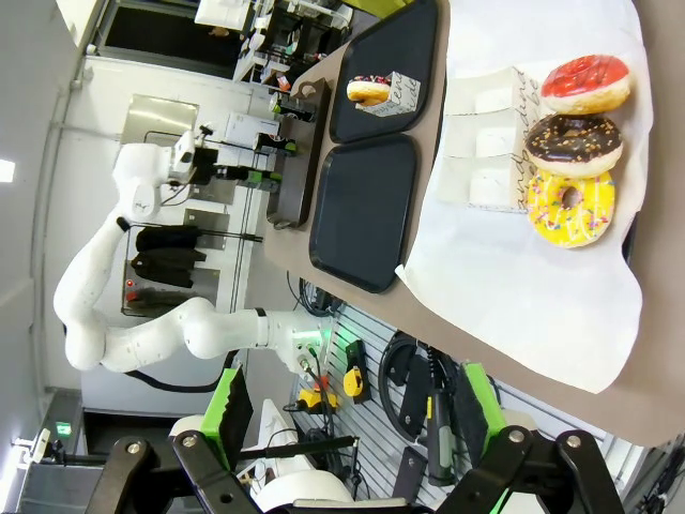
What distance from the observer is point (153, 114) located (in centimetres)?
278.5

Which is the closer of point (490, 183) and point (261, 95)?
point (490, 183)

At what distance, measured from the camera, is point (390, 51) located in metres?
0.614

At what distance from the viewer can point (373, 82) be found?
0.543 m

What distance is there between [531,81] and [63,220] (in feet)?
11.084

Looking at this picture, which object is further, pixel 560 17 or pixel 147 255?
pixel 147 255

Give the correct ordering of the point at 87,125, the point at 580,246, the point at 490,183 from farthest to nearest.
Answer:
1. the point at 87,125
2. the point at 490,183
3. the point at 580,246

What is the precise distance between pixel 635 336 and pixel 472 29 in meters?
0.417

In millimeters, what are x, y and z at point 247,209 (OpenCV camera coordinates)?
(-723, -487, 3095)

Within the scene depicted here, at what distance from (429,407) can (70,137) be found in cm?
332.0

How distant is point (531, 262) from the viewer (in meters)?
0.354

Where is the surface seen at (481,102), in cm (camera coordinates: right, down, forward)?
(17.1, -19.8, 41.3)

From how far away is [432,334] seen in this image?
492 mm

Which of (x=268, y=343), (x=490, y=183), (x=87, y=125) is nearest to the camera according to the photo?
(x=490, y=183)

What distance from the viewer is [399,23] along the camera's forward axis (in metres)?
0.591

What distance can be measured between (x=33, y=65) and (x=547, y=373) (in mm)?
2974

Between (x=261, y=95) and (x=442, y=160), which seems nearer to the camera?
(x=442, y=160)

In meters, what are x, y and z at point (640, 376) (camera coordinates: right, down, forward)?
(0.258, 0.091, 0.251)

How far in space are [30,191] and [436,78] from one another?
2.892m

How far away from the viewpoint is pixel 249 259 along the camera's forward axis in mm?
3183

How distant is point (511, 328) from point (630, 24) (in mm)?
333

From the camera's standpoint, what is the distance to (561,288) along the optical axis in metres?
0.317

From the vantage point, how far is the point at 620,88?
237mm
